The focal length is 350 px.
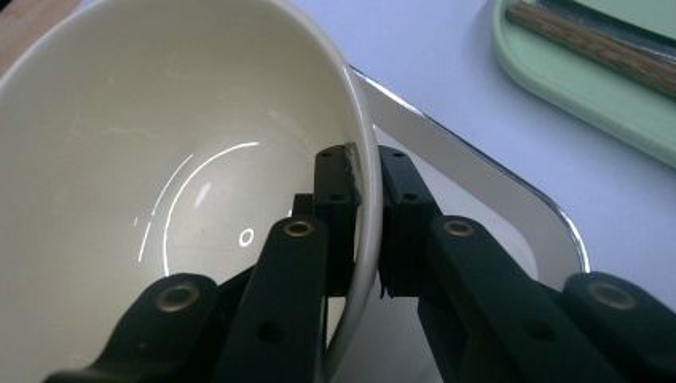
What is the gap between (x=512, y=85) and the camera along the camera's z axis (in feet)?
0.450

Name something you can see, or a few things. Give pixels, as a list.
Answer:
- cream bowl (160, 160)

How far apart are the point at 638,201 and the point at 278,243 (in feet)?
0.403

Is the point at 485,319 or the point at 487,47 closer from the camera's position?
the point at 485,319

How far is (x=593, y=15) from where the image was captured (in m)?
0.135

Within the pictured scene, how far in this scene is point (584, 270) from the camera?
0.112 meters

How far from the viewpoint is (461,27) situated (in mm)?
150

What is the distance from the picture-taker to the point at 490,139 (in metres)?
0.133

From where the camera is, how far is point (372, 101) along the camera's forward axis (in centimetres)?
13.6

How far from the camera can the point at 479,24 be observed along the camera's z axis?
0.148 meters

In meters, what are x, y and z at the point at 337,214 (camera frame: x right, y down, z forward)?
(0.000, 0.005, 0.081)

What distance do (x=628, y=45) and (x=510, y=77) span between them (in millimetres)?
39

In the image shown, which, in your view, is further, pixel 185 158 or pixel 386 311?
pixel 185 158

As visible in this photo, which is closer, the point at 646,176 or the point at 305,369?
the point at 305,369

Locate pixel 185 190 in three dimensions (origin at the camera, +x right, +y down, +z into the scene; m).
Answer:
(-0.070, -0.001, 0.159)

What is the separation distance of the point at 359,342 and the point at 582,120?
0.379 ft

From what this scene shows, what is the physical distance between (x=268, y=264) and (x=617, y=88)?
0.457ft

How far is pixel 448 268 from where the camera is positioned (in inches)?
2.58
